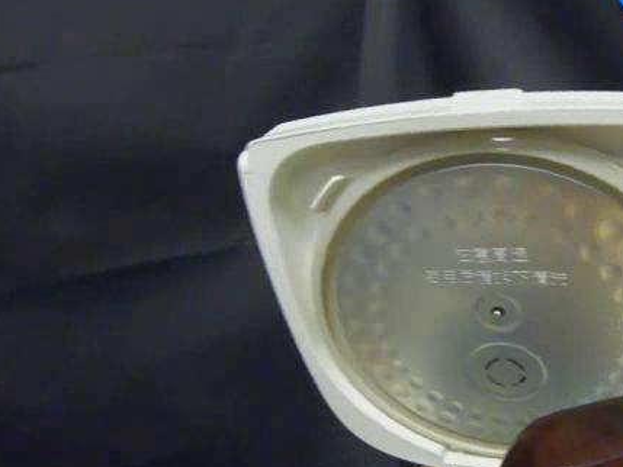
The open lid at pixel column 506, row 263 lies at roughly 18.7 cm from the camera.
A string stretched from the open lid at pixel column 506, row 263 to the point at column 453, row 121 would measure 7.5 cm.
From the lens, the point at column 387, row 97 is about 79.0 cm away.
Between the point at column 170, row 382 and the point at column 453, row 121, the greater distance from the camera belongs to the point at column 170, row 382.
Depth-wise, of the point at column 371, row 34 and the point at column 453, row 180, the nearer is the point at column 453, row 180.
